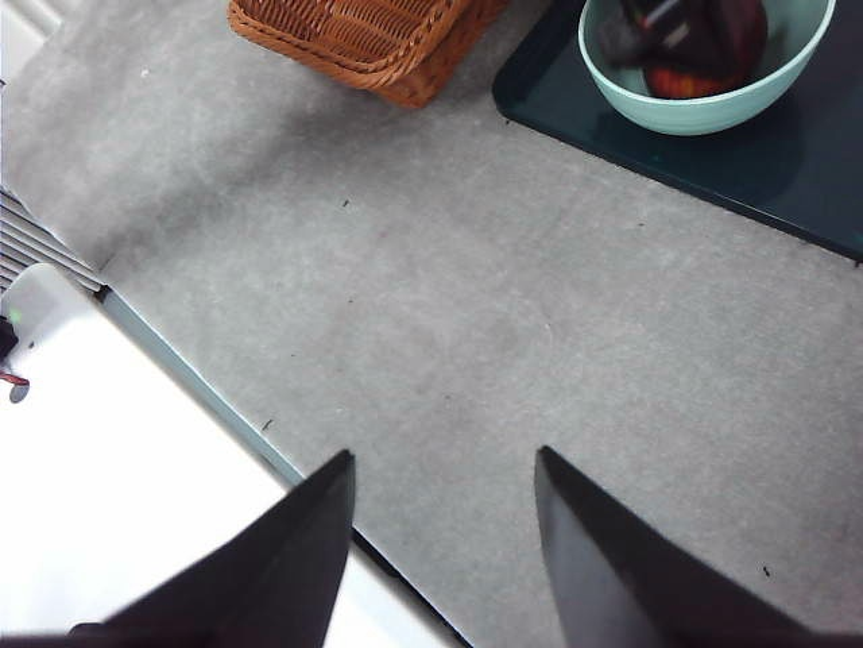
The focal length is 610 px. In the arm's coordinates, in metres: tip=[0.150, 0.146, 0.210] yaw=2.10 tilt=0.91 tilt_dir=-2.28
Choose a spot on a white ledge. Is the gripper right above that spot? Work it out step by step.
White ledge: at (122, 515)
Going straight down, the gripper lands at: (599, 564)
Offset right in the picture ≈ -0.289 m
Offset up in the picture ≈ 0.037 m
Picture right, in the arm's axes = (cos(yaw), sin(yaw)) = (cos(2.10), sin(2.10)) = (-0.505, 0.863)
Picture up, in the arm's axes = (-sin(yaw), cos(yaw)) = (-0.863, -0.505)
Move = offset right × picture right + offset up × picture up = -0.289 × (-0.505, 0.863) + 0.037 × (-0.863, -0.505) = (0.114, -0.268) m
Goal = tip + move = (0.150, 0.146) + (0.114, -0.268) = (0.264, -0.122) m
Distance to move = √(0.114² + (-0.268)²) = 0.291 m
Lined up (within 0.02 m)? 0.291 ≥ 0.02, so no
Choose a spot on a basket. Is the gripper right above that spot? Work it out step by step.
Basket: at (363, 38)
Going straight down, the gripper lands at: (599, 564)
Offset right in the picture ≈ -0.130 m
Offset up in the picture ≈ 0.372 m
Picture right, in the arm's axes = (cos(yaw), sin(yaw)) = (cos(2.10), sin(2.10)) = (-0.505, 0.863)
Picture up, in the arm's axes = (-sin(yaw), cos(yaw)) = (-0.863, -0.505)
Move = offset right × picture right + offset up × picture up = -0.130 × (-0.505, 0.863) + 0.372 × (-0.863, -0.505) = (-0.255, -0.300) m
Goal = tip + move = (0.150, 0.146) + (-0.255, -0.300) = (-0.105, -0.154) m
Distance to move = √((-0.255)² + (-0.300)²) = 0.394 m
Lined up (within 0.02 m)? 0.394 ≥ 0.02, so no
